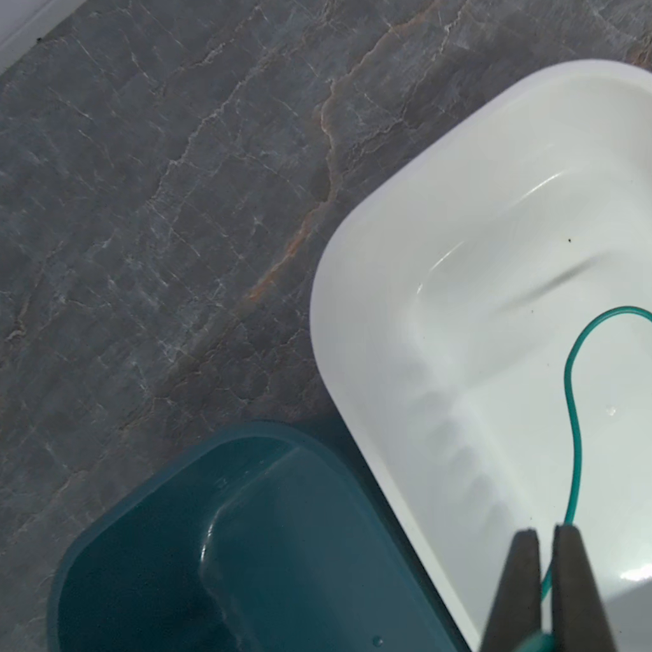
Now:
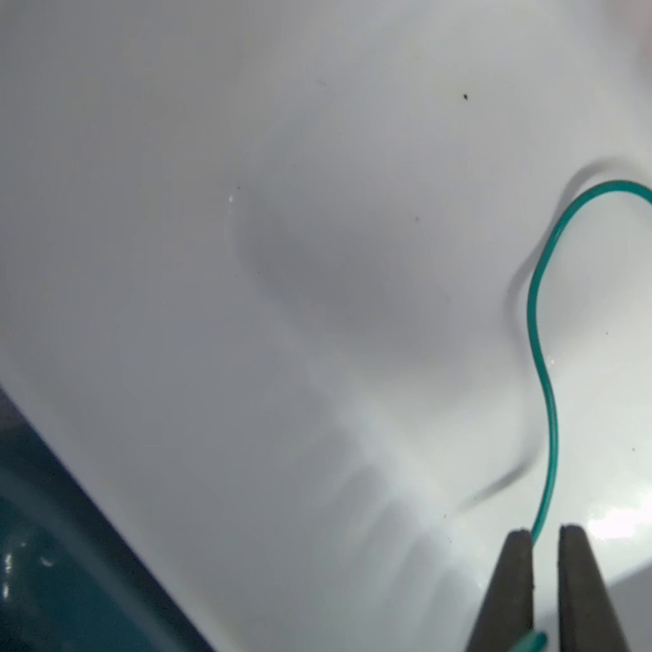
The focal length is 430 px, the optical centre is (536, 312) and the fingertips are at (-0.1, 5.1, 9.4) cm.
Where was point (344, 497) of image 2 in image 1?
[471, 493]
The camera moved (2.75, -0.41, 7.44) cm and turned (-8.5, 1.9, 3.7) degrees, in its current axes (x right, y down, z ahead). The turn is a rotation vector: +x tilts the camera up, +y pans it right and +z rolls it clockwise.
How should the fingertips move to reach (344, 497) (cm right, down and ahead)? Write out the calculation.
Match in image 1: (471, 493)
Lens distortion: small
Without the rotation = (471, 493) rotated by (8.5, -1.9, -3.7) degrees = (469, 427)
Disparity in x = 469 - 344 = 125 px
Pixels from centre = 469 - 536 = -67 px
Depth = (focal length · move right - pixels from centre · move ahead) / disparity = (430 · 2.75 - (-67) · 7.44) / 125 = (1182.5 - (-498.48)) / 125 = 1680.98 / 125 = 13.4 cm
Right of the camera ≈ -6.0 cm
Down from the camera ≈ 5.4 cm
Offset = (right, down, depth) - fingertips = (-6.0, 5.4, 13.4) - (-0.1, 5.1, 9.4) = (-5.9, 0.3, 4.0) cm
Between the fingers? no
